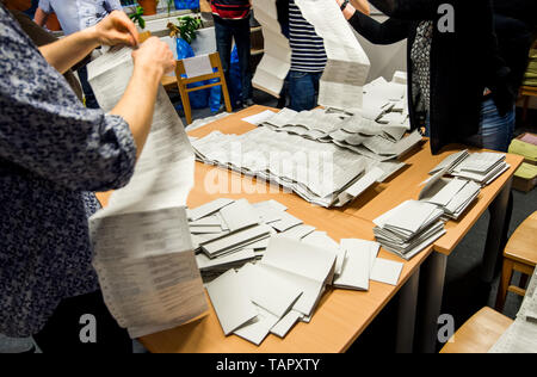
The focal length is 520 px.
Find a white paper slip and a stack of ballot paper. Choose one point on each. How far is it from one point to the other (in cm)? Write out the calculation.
White paper slip: at (235, 240), depth: about 157.3 cm
Stack of ballot paper: at (295, 164), depth: about 201.3 cm
Gap across the image: about 32.1 cm
Depth gap = 201.3 - 157.3 = 44.0 cm
Straight-line distance = sqrt(gap across the image^2 + depth gap^2) = sqrt(32.1^2 + 44.0^2) = 54.5 cm
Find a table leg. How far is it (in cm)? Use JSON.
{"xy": [495, 233], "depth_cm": 229.3}
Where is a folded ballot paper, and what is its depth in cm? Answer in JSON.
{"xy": [146, 218], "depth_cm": 123.9}
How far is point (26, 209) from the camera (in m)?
1.133
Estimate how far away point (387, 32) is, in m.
2.383
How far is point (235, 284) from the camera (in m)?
1.454
